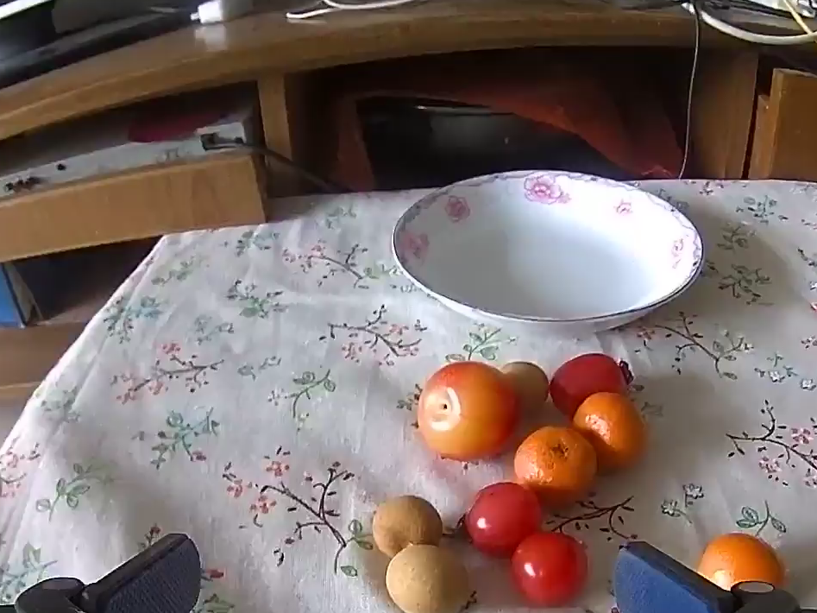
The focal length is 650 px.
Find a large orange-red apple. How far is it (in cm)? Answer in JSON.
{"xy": [468, 412], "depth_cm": 26.4}
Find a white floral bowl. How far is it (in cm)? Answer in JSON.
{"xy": [548, 248], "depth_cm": 40.7}
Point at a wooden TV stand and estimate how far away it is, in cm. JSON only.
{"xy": [241, 49], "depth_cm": 40.4}
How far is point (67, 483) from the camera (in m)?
0.273
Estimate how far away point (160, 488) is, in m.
0.278
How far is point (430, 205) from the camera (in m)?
0.411
